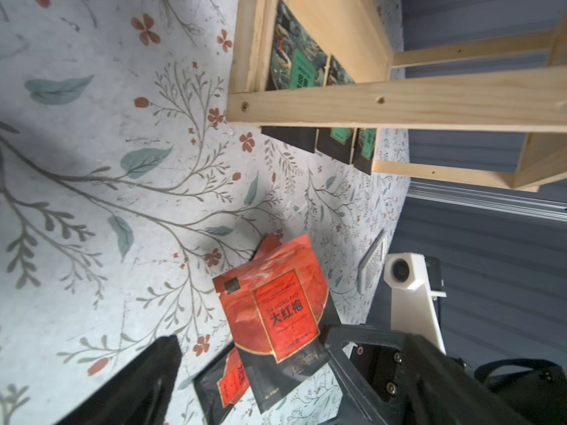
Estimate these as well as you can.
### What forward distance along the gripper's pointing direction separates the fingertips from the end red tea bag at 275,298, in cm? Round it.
Something like 7 centimetres.

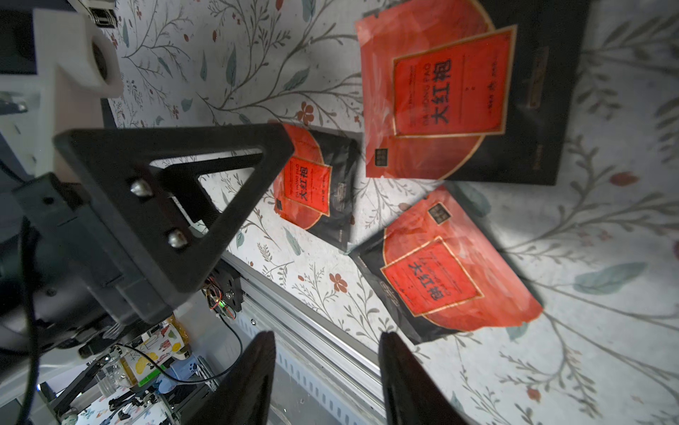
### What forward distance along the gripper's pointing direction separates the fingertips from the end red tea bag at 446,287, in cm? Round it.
Something like 5 centimetres.

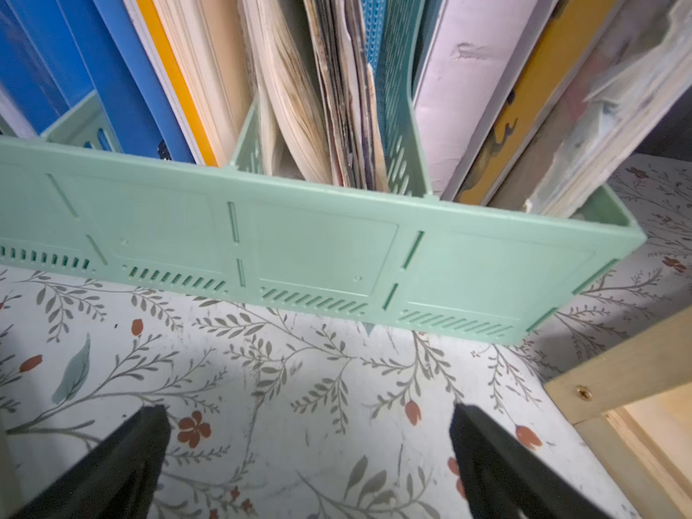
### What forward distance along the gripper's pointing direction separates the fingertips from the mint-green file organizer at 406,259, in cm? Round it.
Something like 6 centimetres.

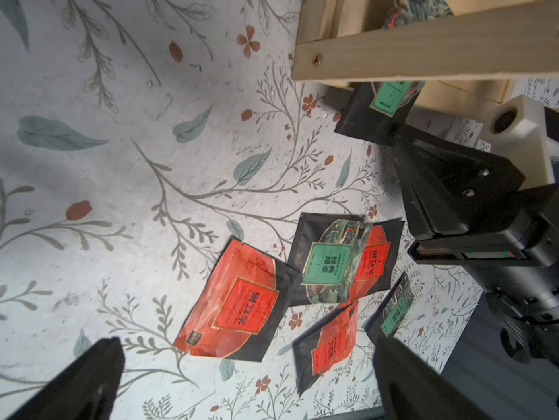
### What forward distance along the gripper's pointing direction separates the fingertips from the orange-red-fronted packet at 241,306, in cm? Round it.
Something like 8 centimetres.

